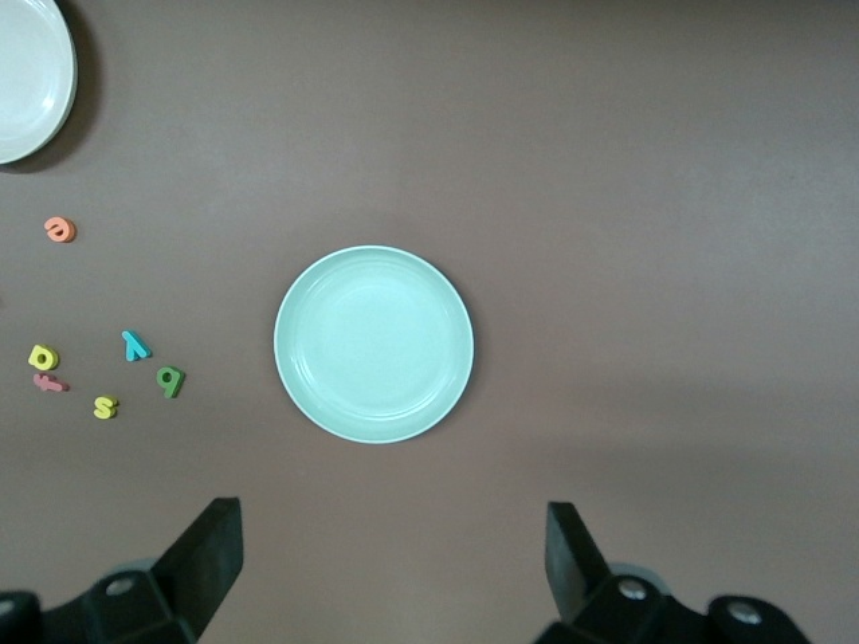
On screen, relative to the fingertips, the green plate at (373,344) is higher.
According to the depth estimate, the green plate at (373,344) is 53.4 centimeters from the camera.
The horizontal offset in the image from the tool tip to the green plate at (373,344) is 4.6 centimeters left.
